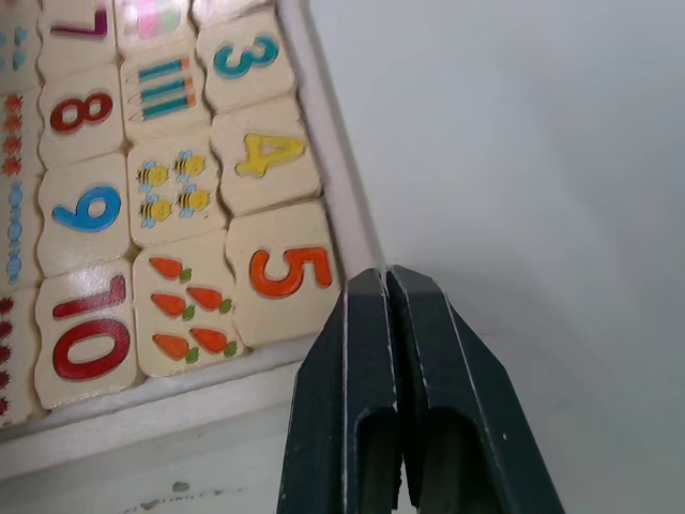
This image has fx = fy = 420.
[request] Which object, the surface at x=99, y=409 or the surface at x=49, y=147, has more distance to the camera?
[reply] surface at x=49, y=147
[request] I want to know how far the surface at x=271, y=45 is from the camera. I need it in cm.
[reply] 13.4
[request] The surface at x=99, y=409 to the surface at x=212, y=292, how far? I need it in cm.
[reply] 4.0
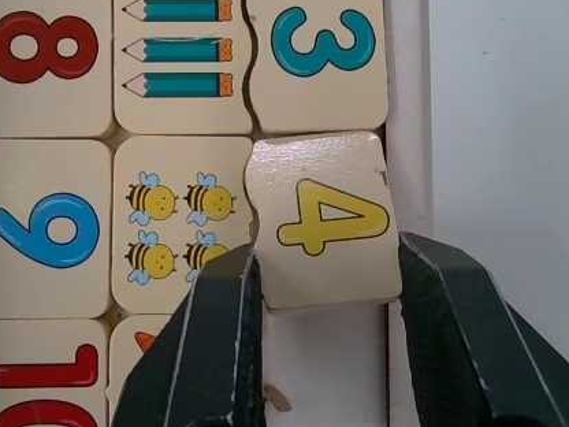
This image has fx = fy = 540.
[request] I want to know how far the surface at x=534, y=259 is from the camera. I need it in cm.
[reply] 11.7
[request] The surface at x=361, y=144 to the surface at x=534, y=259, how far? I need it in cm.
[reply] 4.8
